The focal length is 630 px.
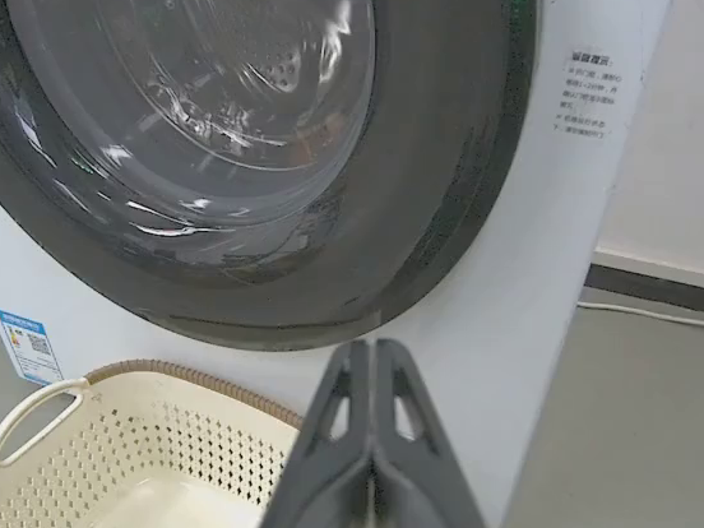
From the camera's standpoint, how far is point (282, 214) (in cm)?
49.1

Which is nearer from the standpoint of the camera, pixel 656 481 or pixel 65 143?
pixel 65 143

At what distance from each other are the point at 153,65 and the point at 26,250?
9.98 inches

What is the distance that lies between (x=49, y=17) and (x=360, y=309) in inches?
13.33

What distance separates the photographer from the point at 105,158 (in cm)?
54.6

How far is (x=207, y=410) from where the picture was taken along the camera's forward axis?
2.055ft

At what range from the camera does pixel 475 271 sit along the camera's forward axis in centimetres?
45.3

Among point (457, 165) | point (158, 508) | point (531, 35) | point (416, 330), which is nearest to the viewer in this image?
point (531, 35)

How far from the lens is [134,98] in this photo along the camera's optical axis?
1.767ft

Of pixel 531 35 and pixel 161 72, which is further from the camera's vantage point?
pixel 161 72

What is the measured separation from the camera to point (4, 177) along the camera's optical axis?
538 millimetres

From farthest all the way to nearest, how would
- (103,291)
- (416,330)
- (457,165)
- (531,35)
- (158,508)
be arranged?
(158,508) → (103,291) → (416,330) → (457,165) → (531,35)

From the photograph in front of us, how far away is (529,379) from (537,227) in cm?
13.3

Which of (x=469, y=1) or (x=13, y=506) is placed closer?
(x=469, y=1)

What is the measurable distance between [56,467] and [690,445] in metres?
0.73

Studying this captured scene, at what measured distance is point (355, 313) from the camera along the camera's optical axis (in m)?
0.46

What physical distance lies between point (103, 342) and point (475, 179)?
472 millimetres

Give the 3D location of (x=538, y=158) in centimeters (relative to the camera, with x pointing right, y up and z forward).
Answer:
(11.6, 6.5, 39.5)

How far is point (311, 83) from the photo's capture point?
0.47m

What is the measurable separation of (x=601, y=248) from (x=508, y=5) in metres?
0.75

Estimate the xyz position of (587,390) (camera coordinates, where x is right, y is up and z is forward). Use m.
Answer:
(0.318, -0.172, 0.832)

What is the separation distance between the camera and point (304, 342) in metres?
0.50

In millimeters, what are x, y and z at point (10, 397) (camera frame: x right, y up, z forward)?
(-440, -171, 788)
